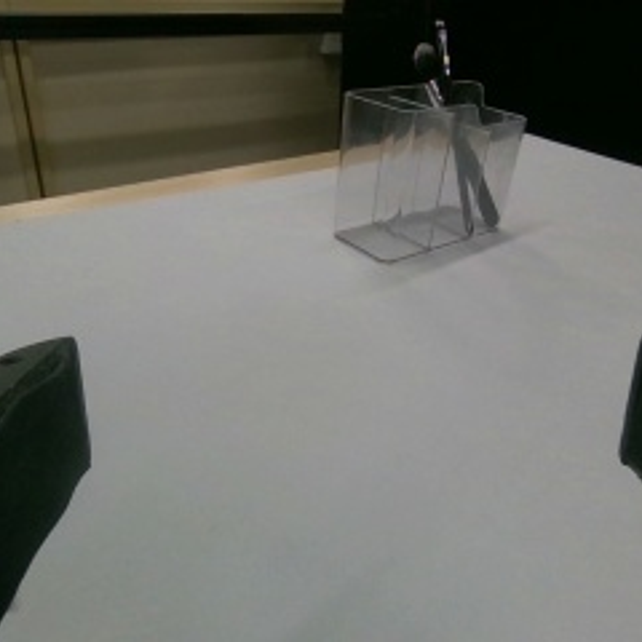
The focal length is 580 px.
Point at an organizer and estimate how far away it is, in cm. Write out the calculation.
Pixel: (429, 153)
Edge pixels: (422, 251), (435, 104)
Size in the image = √((435 - 422)² + (251 - 104)²) = 148 px
Physical size ≈ 9.8 cm
Depth = focal length × physical size / size in the image = 580 × 9.8 / 148 = 38.4 cm
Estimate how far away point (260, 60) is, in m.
1.633
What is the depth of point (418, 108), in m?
0.392
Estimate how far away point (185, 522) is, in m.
0.206
